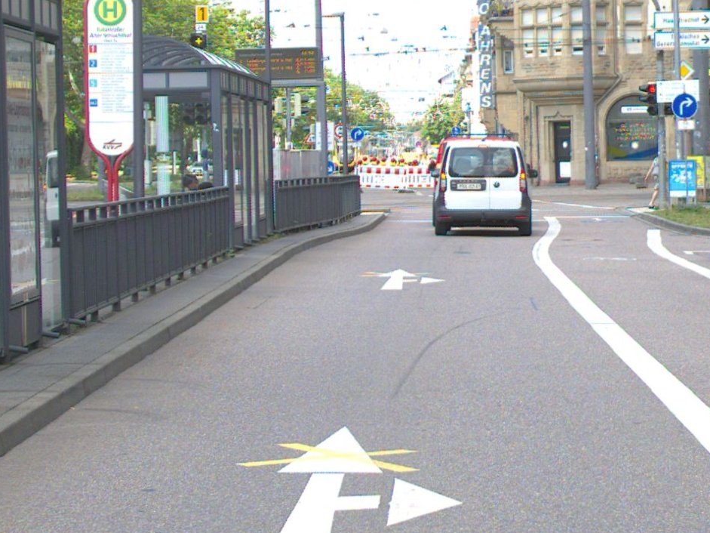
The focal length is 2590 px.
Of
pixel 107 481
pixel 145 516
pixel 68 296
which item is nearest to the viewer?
pixel 145 516

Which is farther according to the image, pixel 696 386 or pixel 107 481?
pixel 696 386

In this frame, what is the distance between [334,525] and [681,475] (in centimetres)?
234

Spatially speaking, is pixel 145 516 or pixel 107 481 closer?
pixel 145 516

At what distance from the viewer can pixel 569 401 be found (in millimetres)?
15909

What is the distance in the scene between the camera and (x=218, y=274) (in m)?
29.3

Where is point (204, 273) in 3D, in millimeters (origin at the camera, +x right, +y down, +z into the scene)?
(-1639, 79, 28389)

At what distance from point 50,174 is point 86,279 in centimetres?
184

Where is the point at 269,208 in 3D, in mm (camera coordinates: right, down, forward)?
(-1243, -840, 37696)

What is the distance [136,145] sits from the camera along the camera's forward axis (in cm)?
2679

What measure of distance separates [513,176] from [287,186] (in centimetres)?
761

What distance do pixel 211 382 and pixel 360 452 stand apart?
410cm

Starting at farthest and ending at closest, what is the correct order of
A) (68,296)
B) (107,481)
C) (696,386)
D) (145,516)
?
(68,296), (696,386), (107,481), (145,516)

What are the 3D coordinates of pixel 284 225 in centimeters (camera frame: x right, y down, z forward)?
(-110, -65, 4062)

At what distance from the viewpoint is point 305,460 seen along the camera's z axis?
12.9 meters

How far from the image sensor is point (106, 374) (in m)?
16.5

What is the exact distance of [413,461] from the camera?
1296 cm

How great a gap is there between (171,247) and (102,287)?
4864mm

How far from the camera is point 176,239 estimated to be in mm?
25520

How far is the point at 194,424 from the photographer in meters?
14.5

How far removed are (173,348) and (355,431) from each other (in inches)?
227

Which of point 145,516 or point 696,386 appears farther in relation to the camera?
point 696,386

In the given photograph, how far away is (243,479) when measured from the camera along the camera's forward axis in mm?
12244
